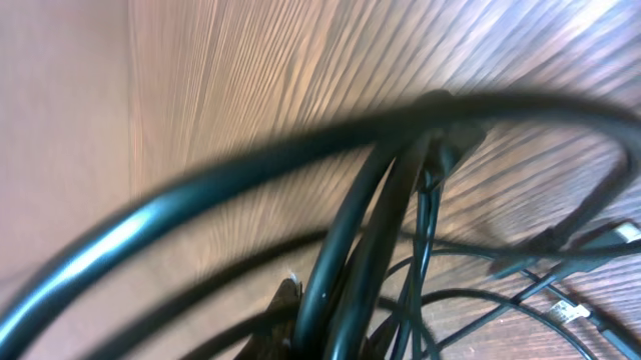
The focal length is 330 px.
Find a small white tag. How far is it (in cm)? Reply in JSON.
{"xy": [564, 313], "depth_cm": 18.2}
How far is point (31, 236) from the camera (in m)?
0.66
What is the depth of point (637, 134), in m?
0.13
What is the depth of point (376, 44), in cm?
19.8
